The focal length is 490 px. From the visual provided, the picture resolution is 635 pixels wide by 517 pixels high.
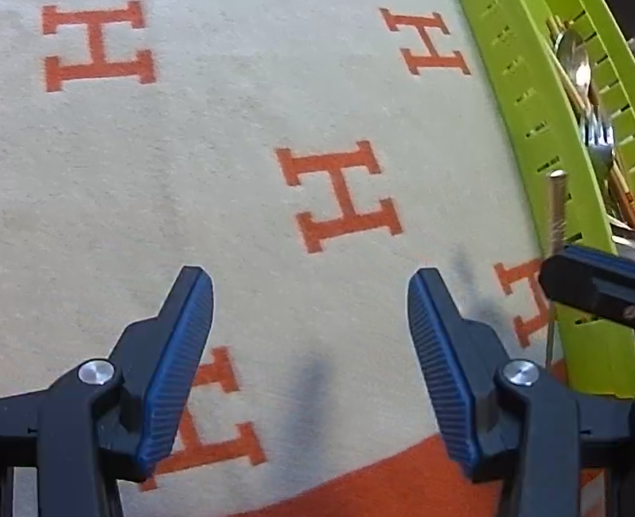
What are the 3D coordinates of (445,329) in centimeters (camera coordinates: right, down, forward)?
(2.6, 1.5, 9.7)

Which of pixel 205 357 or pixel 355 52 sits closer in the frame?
pixel 205 357

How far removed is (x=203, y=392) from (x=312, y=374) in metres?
0.040

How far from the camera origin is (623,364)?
19.0 cm

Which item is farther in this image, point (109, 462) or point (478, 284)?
point (478, 284)

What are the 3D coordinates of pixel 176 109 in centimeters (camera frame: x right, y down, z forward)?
(-5.6, -5.7, 17.9)

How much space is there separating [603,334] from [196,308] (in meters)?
0.189

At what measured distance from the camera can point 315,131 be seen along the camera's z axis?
0.202 metres

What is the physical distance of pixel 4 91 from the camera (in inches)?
5.94

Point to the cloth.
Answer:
(87,140)

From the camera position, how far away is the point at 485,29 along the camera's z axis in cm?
25.4

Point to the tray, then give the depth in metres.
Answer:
(494, 21), 0.245 metres

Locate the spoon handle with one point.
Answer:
(556, 205)

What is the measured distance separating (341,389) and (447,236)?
85 millimetres

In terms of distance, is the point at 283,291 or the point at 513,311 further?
the point at 513,311

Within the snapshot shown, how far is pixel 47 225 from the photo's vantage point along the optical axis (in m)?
0.150

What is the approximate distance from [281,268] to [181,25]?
0.368 feet

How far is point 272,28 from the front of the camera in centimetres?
20.7

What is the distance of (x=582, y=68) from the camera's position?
27.3 centimetres

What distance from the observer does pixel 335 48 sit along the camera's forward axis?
0.218 meters
